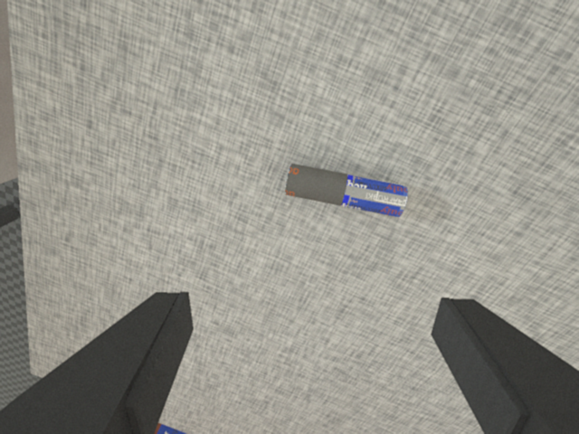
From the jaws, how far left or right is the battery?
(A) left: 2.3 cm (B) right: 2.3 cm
B
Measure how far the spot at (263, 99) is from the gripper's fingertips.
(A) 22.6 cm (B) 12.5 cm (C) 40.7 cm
B
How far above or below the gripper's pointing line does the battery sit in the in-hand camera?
Up: 0.3 cm
